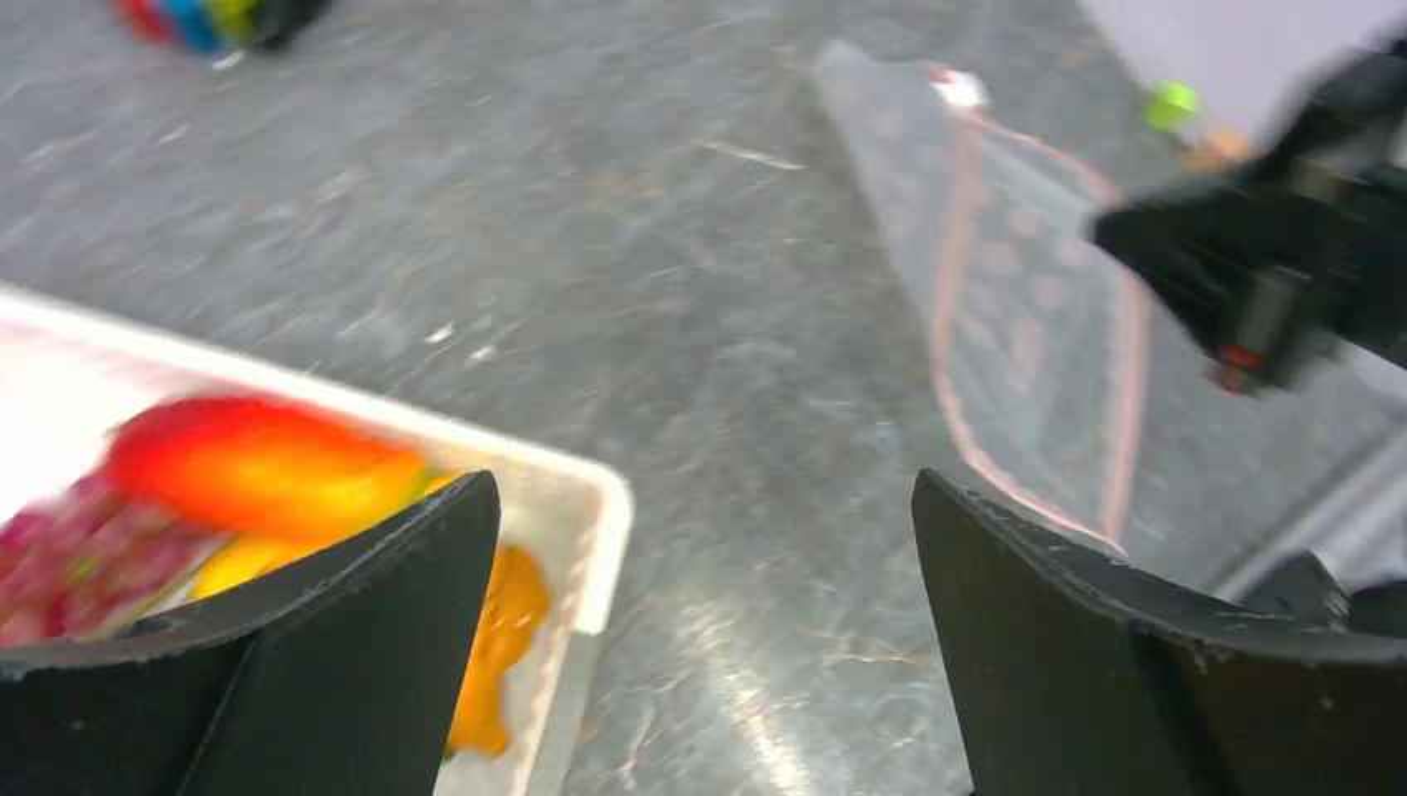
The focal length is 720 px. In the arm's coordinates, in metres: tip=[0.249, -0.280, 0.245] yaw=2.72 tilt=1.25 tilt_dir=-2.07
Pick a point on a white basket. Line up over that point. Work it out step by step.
White basket: at (564, 504)
Going straight down, the gripper lands at: (616, 576)
Error right in the image ≈ -0.020 m
Error up in the image ≈ 0.038 m
Image right, in the arm's axes = (cos(yaw), sin(yaw)) = (cos(2.72), sin(2.72)) = (-0.912, 0.409)
Image up, in the arm's axes = (-sin(yaw), cos(yaw)) = (-0.409, -0.912)
Move = error right * image right + error up * image up = -0.020 * (-0.912, 0.409) + 0.038 * (-0.409, -0.912) = (0.003, -0.043) m
New position = tip + move = (0.249, -0.280) + (0.003, -0.043) = (0.252, -0.323) m
Length of the move = sqrt(0.003^2 + (-0.043)^2) = 0.043 m
Lined up before the move (within 0.02 m)? 0.043 >= 0.02, so no
